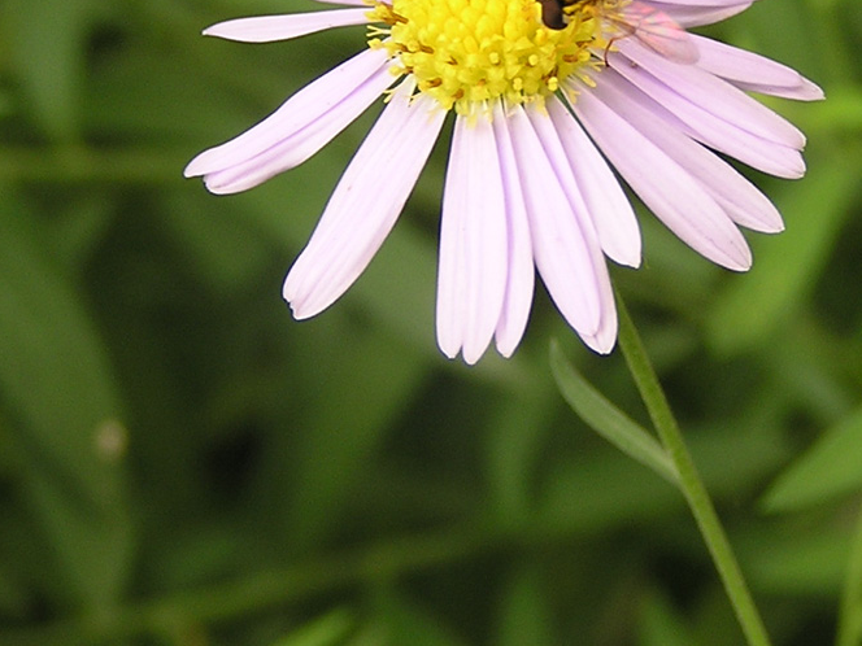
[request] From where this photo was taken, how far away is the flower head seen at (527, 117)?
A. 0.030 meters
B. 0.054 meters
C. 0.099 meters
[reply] C
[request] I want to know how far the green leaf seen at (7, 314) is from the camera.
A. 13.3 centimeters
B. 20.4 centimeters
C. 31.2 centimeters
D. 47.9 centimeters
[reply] A
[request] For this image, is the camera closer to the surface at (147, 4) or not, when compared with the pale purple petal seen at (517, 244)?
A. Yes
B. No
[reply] B
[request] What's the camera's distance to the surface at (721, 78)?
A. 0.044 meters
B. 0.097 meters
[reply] B
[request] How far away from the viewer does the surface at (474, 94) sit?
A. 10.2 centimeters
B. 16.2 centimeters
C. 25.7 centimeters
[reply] A
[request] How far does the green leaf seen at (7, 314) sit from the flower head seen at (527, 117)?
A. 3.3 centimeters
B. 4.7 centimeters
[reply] B
